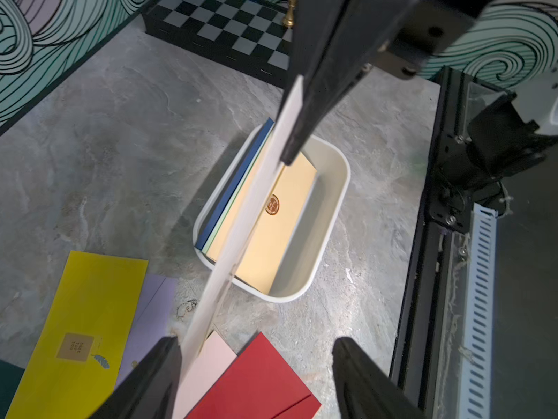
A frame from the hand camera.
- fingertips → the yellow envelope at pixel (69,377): 13 inches.
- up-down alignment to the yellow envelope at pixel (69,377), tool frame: 8 inches down.
